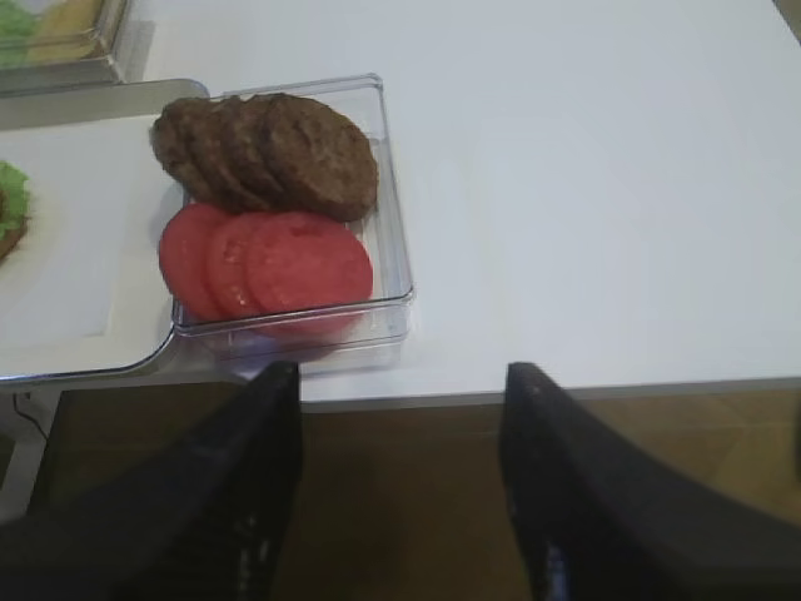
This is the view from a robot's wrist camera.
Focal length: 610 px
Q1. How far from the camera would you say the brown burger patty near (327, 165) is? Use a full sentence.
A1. Measured from the camera, the brown burger patty near (327, 165) is 15.7 inches away.

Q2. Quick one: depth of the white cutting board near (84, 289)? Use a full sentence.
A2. From where the picture was taken, the white cutting board near (84, 289) is about 15.9 inches away.

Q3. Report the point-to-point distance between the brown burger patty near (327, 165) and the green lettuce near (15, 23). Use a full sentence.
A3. From the brown burger patty near (327, 165) to the green lettuce near (15, 23) it is 11.3 inches.

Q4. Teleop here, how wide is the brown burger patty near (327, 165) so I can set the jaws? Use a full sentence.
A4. The physical width of the brown burger patty near (327, 165) comes out to 3.3 inches.

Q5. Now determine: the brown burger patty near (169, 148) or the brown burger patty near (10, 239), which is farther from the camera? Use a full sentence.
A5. Between the brown burger patty near (169, 148) and the brown burger patty near (10, 239), the greater distance from the camera belongs to the brown burger patty near (10, 239).

